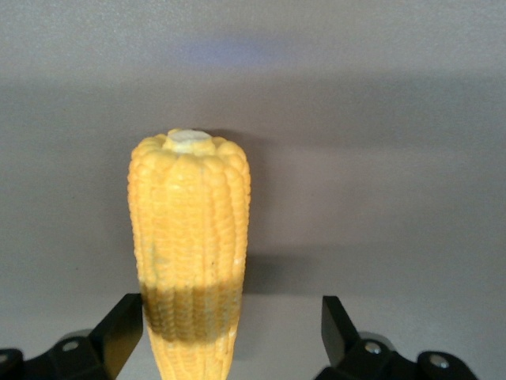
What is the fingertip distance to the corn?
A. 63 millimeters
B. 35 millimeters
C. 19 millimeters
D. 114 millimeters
A
